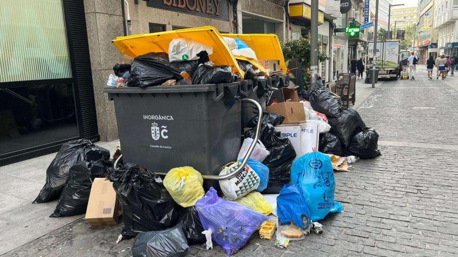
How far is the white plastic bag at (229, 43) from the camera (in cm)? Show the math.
Opposite edges: (224, 36), (233, 49)
True size ~ 21.5 cm
Apparent size = sqrt((233 - 224)**2 + (49 - 36)**2) = 16 px
Focal length ~ 340 px
Distance from the camera = focal length * true size / apparent size = 340 * 21.5 / 16 = 456.9 cm
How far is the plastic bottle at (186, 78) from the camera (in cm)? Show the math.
Opposite edges: (185, 70), (185, 84)
True size ~ 15.1 cm
Apparent size = 84 - 70 = 14 px
Distance from the camera = focal length * true size / apparent size = 340 * 15.1 / 14 = 366.7 cm
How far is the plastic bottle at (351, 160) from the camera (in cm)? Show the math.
Opposite edges: (345, 159), (359, 157)
True size ~ 22.0 cm
Apparent size = sqrt((359 - 345)**2 + (159 - 157)**2) = 14 px
Distance from the camera = focal length * true size / apparent size = 340 * 22.0 / 14 = 534.3 cm
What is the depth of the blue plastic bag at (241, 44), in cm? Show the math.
Opposite edges: (233, 38), (249, 47)
True size ~ 26.8 cm
Apparent size = sqrt((249 - 233)**2 + (47 - 38)**2) = 18 px
Distance from the camera = focal length * true size / apparent size = 340 * 26.8 / 18 = 506.2 cm
